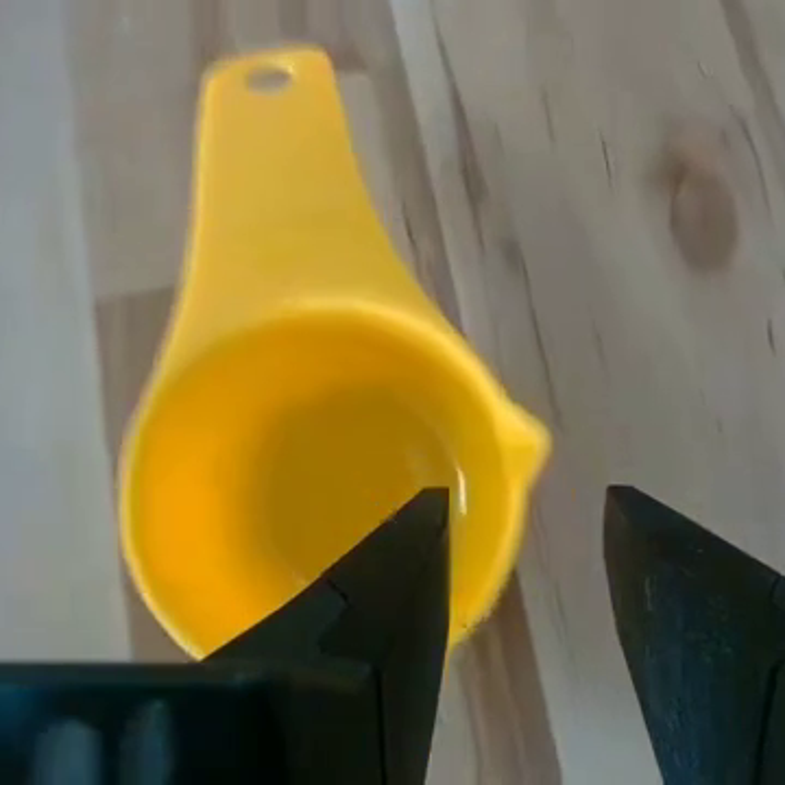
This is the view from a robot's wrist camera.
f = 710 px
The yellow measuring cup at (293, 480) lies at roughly 15.1 centimeters from the camera.
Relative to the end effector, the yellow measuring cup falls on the left.
